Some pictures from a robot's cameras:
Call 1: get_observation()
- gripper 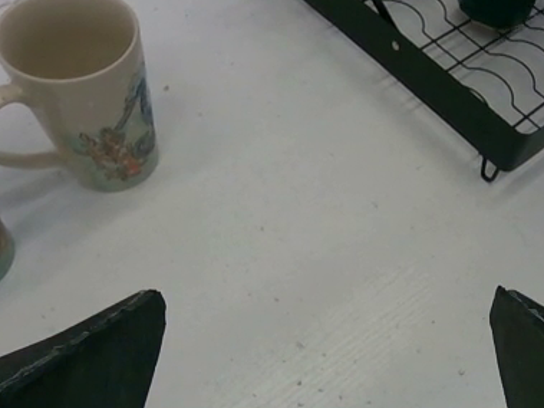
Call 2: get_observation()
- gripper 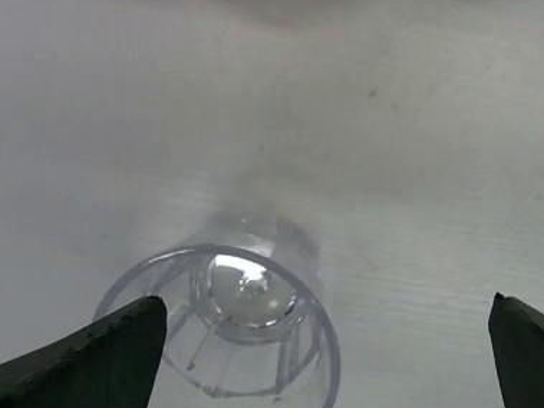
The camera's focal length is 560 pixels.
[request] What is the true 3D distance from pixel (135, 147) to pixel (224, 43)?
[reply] about 6.1 centimetres
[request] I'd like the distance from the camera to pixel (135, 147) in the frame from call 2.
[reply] about 26.4 centimetres
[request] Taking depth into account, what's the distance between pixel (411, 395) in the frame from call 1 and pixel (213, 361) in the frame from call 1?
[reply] about 14.8 centimetres
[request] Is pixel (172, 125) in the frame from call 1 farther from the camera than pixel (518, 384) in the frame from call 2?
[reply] yes
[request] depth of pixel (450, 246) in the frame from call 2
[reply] about 25.2 centimetres
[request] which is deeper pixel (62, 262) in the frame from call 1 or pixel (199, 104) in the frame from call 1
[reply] pixel (199, 104) in the frame from call 1
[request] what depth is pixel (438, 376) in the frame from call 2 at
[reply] about 26.6 centimetres
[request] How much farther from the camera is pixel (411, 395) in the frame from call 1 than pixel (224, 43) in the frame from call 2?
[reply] 14.5 centimetres
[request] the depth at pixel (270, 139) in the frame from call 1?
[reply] about 52.6 centimetres
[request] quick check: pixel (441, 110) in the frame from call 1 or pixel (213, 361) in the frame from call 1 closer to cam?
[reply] pixel (213, 361) in the frame from call 1
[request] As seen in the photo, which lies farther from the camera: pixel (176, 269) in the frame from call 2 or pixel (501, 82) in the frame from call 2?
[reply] pixel (176, 269) in the frame from call 2
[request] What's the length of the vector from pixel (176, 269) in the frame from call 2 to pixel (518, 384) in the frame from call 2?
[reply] about 18.5 centimetres
